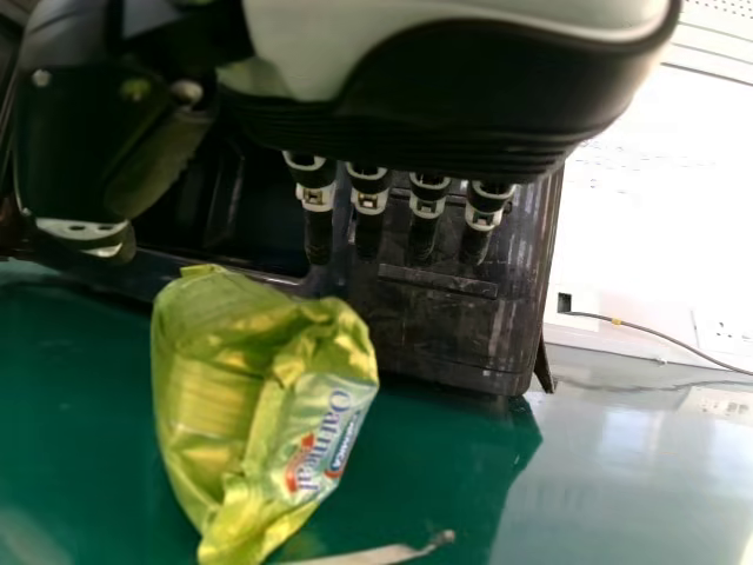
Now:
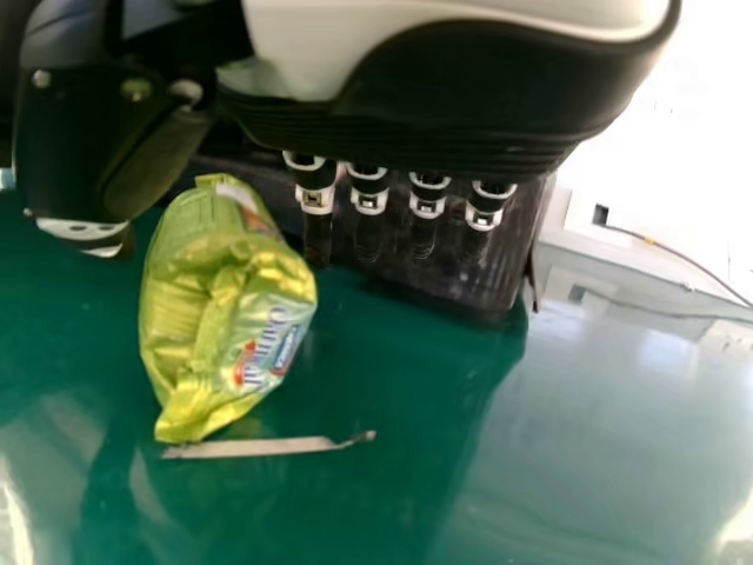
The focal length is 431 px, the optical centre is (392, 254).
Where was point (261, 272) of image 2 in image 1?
[338, 339]
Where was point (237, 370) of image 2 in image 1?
[288, 473]
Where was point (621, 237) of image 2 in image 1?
[588, 321]
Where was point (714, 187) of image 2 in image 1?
[671, 260]
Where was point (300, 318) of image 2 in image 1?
[362, 403]
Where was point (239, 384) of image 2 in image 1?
[293, 491]
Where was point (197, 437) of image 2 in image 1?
[255, 560]
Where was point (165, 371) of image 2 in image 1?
[199, 479]
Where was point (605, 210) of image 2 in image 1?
[568, 297]
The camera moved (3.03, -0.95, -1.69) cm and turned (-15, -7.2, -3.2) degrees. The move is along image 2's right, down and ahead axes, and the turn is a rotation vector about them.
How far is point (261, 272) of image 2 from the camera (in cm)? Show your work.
Same point in image 1: (338, 339)
Lens distortion: small
With the camera's turn undone = (338, 339) rotated by (15, 7.2, 3.2) degrees = (392, 223)
Shift in x = 392 - 261 = 131 px
Pixels from centre = 392 - 392 = 0 px
Depth = (focal length × move right - pixels from centre × move ahead) / shift = (431 × 3.03 - 0 × (-1.69)) / 131 = (1305.93 - 0) / 131 = 1305.93 / 131 = 10.0 cm
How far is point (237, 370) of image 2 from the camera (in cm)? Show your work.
Same point in image 1: (288, 473)
Lens distortion: too large to triangulate
Estimated depth ≈ 11.2 cm
